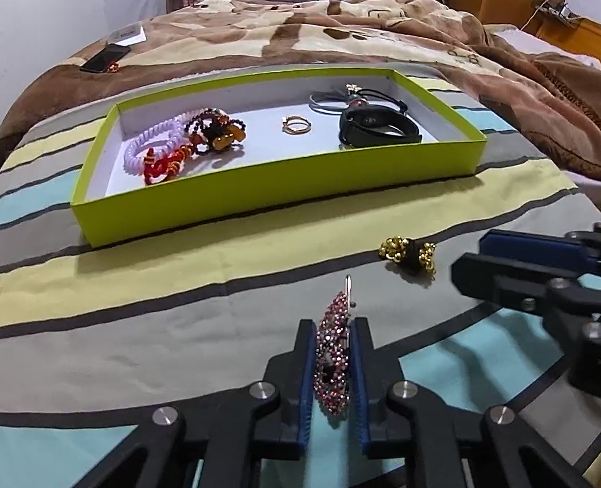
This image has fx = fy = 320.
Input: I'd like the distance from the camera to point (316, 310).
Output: 14.3 centimeters
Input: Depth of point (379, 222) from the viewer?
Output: 18.1 centimeters
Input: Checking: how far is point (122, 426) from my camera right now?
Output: 10.3 centimeters
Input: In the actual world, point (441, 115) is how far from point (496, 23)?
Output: 188.8 centimeters
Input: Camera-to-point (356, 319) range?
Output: 11.8 centimeters
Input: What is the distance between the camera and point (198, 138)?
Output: 21.2 centimeters
